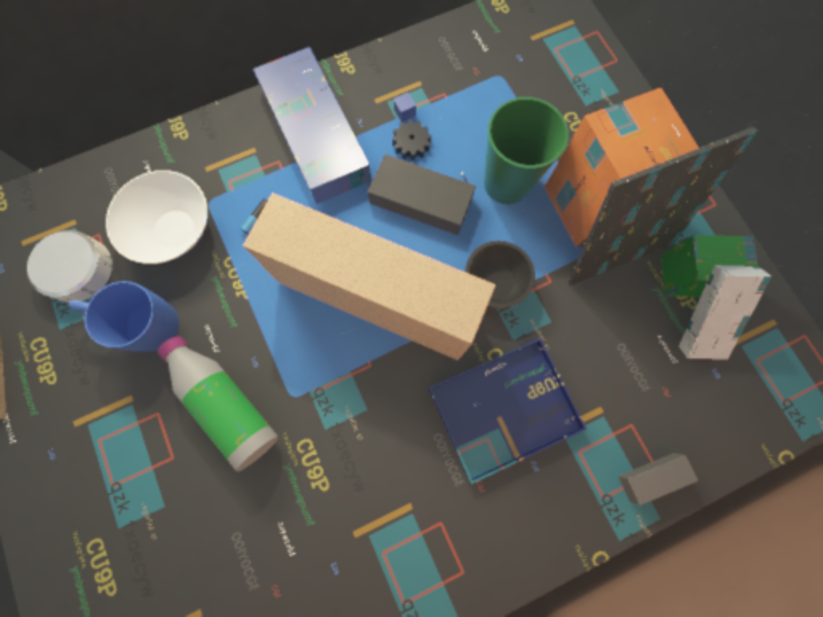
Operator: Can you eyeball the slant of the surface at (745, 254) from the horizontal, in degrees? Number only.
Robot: 0
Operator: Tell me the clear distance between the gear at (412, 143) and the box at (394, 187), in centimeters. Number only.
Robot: 2.0
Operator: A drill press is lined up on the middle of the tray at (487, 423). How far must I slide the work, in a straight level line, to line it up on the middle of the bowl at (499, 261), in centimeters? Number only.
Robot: 15.7
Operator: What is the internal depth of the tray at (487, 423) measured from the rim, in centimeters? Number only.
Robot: 1.4
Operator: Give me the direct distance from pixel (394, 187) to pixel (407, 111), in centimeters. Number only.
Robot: 12.4
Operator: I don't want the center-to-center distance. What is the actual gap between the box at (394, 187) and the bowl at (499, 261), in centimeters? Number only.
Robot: 3.6
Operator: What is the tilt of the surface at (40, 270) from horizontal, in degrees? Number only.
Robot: 0
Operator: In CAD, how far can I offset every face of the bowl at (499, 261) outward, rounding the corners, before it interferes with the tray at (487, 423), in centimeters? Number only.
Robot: 4.9
